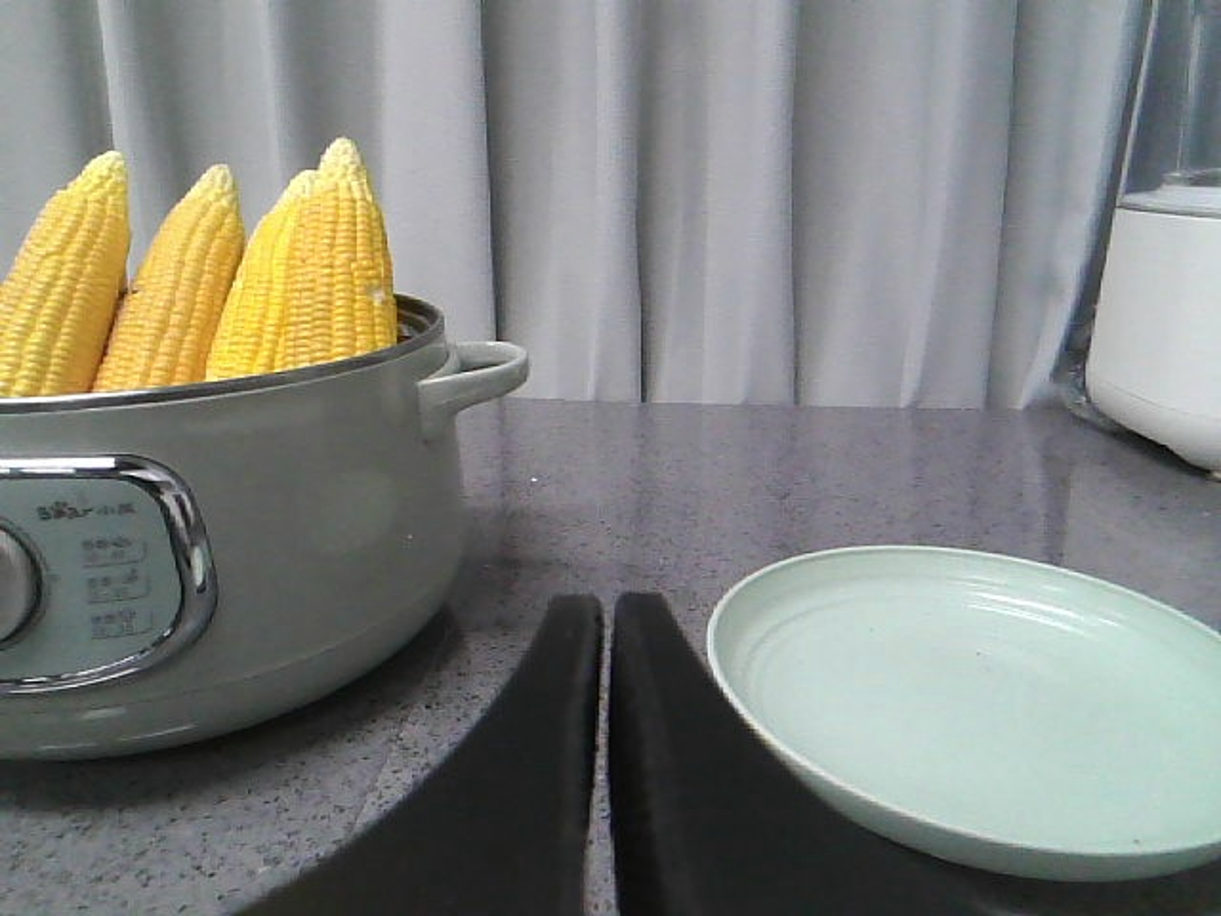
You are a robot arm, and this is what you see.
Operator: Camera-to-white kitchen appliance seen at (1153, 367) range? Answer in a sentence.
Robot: The camera is separated from the white kitchen appliance seen at (1153, 367) by 0.637 m.
